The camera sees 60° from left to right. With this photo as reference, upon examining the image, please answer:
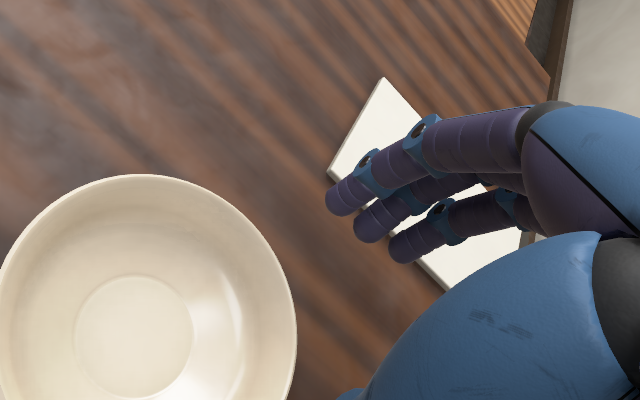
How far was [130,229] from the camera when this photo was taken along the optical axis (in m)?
0.297

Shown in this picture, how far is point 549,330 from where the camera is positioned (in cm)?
7.9

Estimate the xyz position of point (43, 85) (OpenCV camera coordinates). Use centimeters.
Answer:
(-15.6, -6.4, 31.1)

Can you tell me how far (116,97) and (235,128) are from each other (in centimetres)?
8.4

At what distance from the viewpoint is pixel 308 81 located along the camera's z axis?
1.501ft

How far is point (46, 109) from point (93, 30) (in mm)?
68

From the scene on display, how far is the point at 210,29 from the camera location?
0.408 metres

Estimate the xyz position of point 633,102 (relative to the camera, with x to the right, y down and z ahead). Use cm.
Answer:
(123.6, -38.4, 218.1)

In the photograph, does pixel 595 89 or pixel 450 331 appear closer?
pixel 450 331

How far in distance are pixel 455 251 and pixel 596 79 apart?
2399 millimetres

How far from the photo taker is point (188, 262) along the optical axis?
31.4 centimetres

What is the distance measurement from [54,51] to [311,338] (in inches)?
9.32

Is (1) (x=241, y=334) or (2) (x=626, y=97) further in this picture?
(2) (x=626, y=97)

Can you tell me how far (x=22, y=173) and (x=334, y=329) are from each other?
0.216 m

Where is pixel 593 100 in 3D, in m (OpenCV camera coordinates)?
(1.190, -0.433, 2.408)

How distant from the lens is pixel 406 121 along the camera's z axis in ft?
1.683

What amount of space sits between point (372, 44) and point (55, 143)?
12.91 inches

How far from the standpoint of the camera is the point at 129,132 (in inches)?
13.19

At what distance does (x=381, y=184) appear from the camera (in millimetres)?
203

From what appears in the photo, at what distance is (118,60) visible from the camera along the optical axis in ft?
1.143

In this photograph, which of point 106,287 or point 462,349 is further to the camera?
point 106,287

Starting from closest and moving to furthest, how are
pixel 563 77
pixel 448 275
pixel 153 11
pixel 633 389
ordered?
pixel 633 389 < pixel 153 11 < pixel 448 275 < pixel 563 77

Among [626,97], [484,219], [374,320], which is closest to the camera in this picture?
[484,219]
